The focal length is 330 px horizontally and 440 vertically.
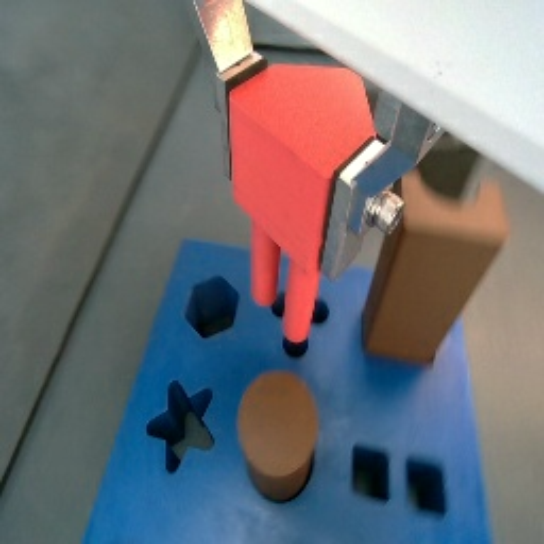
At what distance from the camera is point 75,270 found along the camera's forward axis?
1.060 feet

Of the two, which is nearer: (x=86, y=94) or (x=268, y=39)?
(x=86, y=94)

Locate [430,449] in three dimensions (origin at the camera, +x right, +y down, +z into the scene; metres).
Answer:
(0.104, 0.083, 0.207)

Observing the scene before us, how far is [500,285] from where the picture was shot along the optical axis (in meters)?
0.320

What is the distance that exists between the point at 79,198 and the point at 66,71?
11.1 centimetres

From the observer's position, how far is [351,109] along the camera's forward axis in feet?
0.438

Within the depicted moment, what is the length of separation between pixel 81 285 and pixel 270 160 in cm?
27.0

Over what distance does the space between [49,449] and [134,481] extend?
11.0cm

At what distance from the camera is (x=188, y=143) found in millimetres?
433

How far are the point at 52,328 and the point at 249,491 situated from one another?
21.6 cm

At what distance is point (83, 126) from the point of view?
0.359 m

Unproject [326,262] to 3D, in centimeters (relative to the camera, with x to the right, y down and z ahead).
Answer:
(2.4, -0.4, 13.4)

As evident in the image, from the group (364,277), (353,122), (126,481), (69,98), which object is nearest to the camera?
(353,122)

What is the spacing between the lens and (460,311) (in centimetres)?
19.0

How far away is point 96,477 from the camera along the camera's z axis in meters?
0.254

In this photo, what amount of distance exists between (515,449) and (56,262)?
0.408 metres

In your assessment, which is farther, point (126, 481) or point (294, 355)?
point (294, 355)

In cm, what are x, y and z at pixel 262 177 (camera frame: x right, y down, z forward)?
(-0.1, -3.0, 13.9)

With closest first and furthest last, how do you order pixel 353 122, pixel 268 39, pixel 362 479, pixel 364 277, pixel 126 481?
1. pixel 353 122
2. pixel 126 481
3. pixel 362 479
4. pixel 364 277
5. pixel 268 39

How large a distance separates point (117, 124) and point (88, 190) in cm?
8.1

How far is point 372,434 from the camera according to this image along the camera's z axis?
213 millimetres

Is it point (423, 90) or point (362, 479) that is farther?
point (362, 479)

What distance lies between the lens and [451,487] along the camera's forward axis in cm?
19.7
